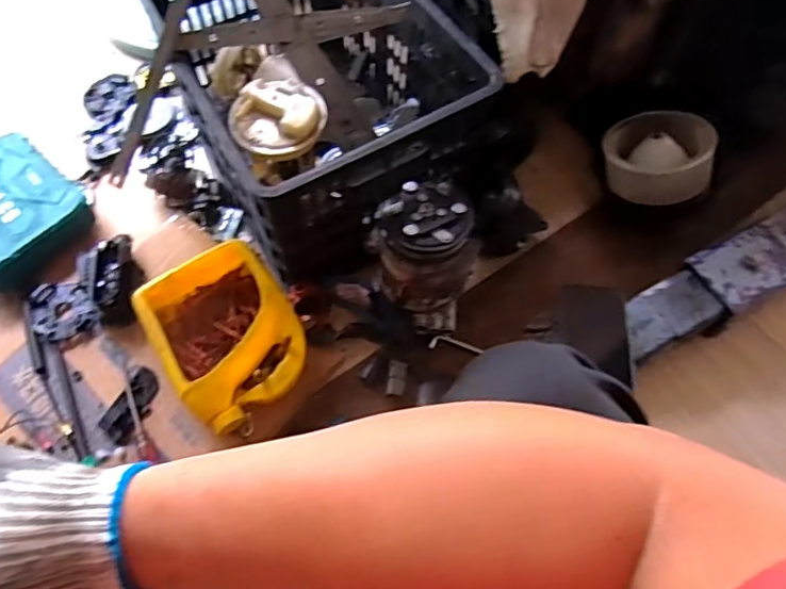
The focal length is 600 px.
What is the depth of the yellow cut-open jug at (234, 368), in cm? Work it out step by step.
Endpoints: (184, 262), (268, 403)
Physical size ≈ 22.1 cm
Size in pixels = √((268 - 184)² + (403 - 262)²) = 164 px
Distance = focal length · physical size / size in pixels = 600 · 22.1 / 164 = 80.9 cm
